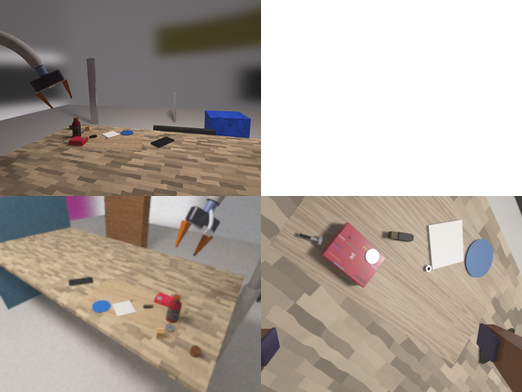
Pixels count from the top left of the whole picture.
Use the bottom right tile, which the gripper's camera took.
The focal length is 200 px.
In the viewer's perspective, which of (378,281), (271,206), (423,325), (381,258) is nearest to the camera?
(271,206)

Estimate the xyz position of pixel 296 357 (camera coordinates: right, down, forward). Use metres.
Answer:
(-0.164, 0.109, 0.341)

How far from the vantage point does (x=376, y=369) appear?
42.8 cm

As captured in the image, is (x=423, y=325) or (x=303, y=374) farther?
(x=423, y=325)

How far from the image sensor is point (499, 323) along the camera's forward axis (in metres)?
0.61

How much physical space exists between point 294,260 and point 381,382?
0.31 m

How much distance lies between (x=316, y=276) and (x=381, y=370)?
244mm

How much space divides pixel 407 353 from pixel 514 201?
1662 mm

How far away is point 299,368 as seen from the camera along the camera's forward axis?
1.140 ft

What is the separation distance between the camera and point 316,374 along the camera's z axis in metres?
0.37

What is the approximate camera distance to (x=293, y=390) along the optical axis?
1.149ft

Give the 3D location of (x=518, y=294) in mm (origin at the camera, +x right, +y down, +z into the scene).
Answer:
(367, 0, 623)

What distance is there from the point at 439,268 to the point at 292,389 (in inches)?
14.88

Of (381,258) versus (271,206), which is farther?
(381,258)

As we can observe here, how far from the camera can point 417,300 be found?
1.463 ft

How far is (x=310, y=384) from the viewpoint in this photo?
0.36 m

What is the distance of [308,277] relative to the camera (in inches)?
12.81

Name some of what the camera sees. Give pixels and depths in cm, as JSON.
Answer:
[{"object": "bolt", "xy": [312, 238], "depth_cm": 30.8}, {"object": "box", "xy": [352, 255], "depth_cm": 32.5}, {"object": "coin", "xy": [372, 256], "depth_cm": 34.1}, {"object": "tile", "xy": [446, 244], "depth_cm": 44.8}, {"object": "coaster", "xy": [478, 258], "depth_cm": 50.7}, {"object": "nut", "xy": [426, 268], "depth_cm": 43.2}]
